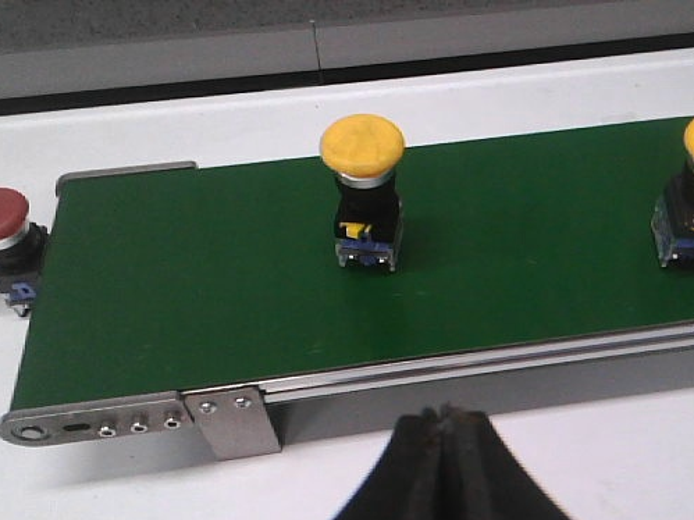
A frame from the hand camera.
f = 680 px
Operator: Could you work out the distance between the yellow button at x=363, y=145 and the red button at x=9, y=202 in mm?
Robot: 213 mm
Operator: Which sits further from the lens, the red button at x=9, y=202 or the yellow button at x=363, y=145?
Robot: the red button
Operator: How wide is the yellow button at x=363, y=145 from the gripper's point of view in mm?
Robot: 37 mm
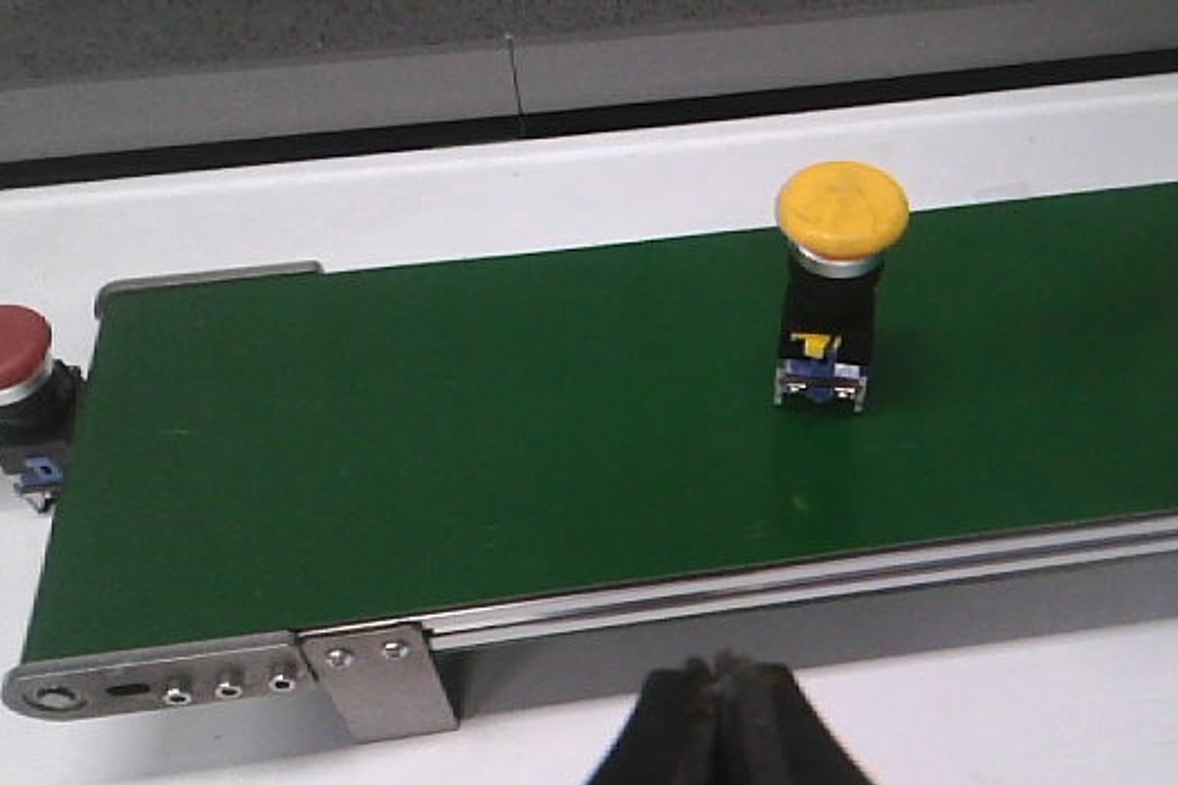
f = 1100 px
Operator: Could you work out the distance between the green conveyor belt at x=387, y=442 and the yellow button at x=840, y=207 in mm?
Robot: 161 mm
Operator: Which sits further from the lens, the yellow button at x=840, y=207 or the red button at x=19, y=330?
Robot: the red button
